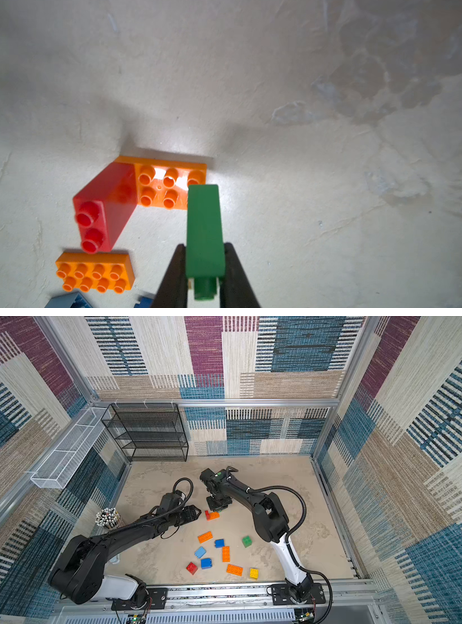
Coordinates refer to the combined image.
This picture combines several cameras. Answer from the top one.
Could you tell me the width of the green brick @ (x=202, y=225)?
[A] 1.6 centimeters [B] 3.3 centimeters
[A] 1.6 centimeters
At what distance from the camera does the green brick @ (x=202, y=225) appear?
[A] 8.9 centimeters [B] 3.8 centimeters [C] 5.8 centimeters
[A] 8.9 centimeters
